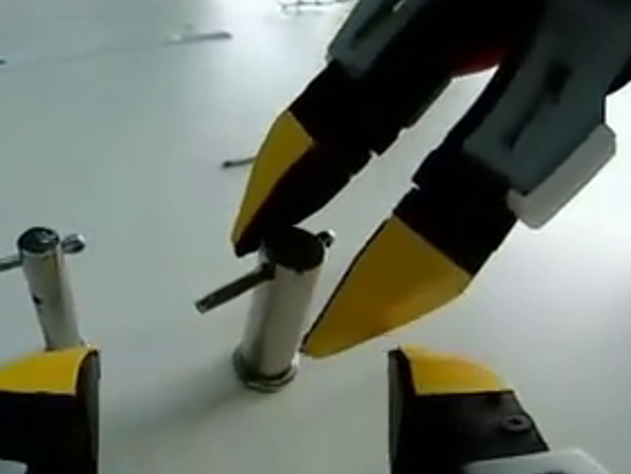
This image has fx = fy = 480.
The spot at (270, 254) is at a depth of 6 in.
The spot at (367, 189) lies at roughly 12 in from the camera.
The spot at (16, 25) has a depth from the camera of 17 in.
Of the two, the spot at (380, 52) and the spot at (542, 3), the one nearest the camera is the spot at (542, 3).
